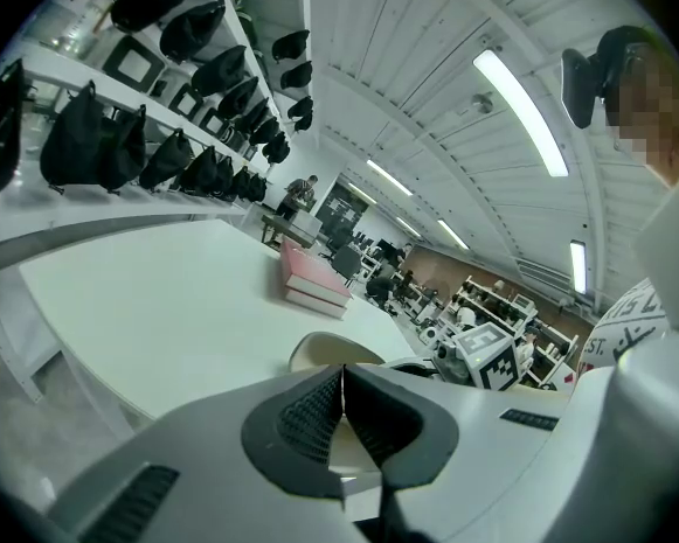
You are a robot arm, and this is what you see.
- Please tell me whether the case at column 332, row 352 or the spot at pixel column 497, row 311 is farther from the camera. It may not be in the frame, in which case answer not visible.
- the spot at pixel column 497, row 311
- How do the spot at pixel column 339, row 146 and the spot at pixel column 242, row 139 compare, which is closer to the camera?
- the spot at pixel column 242, row 139
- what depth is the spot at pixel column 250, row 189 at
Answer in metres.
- ~1.33 metres
